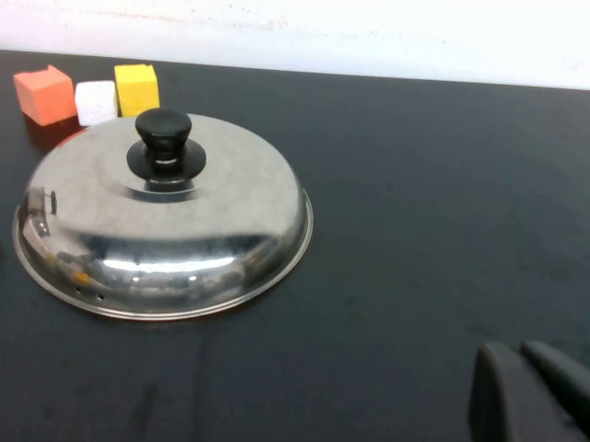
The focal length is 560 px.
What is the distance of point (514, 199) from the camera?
1.590ft

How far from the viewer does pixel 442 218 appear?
45.1 cm

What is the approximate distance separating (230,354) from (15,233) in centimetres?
17.8

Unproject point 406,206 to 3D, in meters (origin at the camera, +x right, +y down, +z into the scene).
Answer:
(0.093, -0.022, 0.459)

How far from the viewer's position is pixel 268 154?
17.50 inches

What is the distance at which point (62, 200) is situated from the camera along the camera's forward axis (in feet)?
1.213

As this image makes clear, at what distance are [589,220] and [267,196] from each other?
27.5 cm

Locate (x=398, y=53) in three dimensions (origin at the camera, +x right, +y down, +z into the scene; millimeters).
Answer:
(119, -203, 635)

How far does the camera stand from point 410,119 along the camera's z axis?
575 mm

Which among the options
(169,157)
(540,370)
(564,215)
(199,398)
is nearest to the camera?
(540,370)

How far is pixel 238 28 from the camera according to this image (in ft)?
2.016

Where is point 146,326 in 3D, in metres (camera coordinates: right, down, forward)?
(-0.089, 0.056, 0.338)

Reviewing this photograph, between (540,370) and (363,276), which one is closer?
(540,370)

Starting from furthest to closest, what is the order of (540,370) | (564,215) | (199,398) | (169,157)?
(564,215)
(169,157)
(199,398)
(540,370)

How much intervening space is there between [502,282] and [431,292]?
5.7cm

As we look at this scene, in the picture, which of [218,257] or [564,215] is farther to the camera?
[564,215]

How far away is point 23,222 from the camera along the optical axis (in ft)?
1.248

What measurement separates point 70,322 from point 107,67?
0.356 meters

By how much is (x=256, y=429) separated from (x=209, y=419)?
2.5 cm

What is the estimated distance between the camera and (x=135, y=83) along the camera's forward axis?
50.8 cm

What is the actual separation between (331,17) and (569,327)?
40.2 centimetres

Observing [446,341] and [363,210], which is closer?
[446,341]

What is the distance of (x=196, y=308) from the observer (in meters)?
0.349
